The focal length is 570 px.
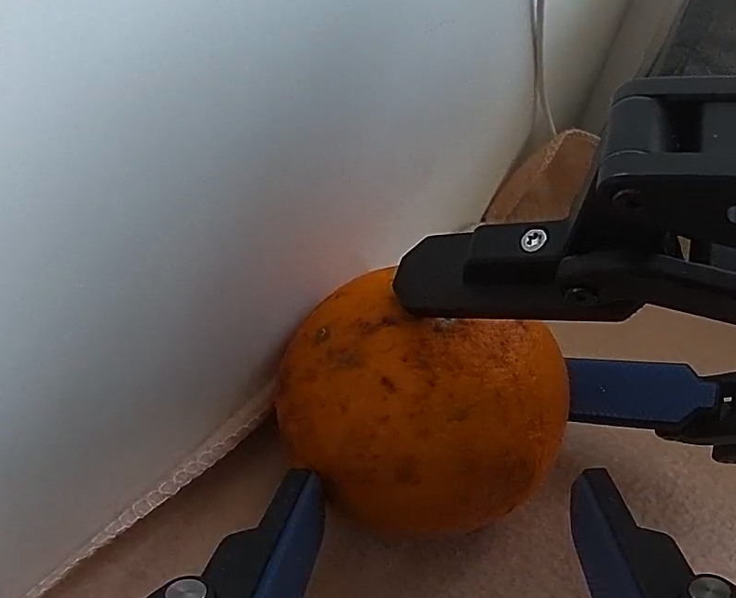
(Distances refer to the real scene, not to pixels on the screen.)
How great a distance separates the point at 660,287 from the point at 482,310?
36 mm

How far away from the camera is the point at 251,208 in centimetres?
11.0

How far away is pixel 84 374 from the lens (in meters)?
0.09

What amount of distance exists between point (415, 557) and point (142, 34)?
125 millimetres

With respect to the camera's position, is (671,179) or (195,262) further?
(195,262)

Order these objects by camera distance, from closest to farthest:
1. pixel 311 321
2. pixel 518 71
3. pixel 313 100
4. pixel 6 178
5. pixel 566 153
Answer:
pixel 6 178
pixel 313 100
pixel 311 321
pixel 518 71
pixel 566 153

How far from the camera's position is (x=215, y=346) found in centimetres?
12.5

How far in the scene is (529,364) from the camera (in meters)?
0.12

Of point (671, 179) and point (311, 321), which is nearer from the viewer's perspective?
point (671, 179)

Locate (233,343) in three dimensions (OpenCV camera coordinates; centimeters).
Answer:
(-3.2, 1.0, 13.1)

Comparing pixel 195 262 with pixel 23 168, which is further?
pixel 195 262

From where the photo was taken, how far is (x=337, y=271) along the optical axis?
15.7cm

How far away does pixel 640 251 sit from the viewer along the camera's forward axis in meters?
0.09

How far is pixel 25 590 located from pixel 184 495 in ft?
0.16

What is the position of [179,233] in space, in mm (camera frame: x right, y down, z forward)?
(-33, -12, 96)

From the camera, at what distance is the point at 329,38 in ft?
0.32

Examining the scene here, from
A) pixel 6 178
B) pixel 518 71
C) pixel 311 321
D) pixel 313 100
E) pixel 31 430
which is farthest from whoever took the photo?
pixel 518 71

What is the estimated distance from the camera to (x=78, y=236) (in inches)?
2.97

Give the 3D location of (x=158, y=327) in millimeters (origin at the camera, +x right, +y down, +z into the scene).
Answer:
(-40, 5, 104)

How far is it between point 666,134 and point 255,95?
66mm

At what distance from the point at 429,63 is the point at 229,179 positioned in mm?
64

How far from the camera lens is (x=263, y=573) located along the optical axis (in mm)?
81

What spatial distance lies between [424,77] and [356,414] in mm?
83
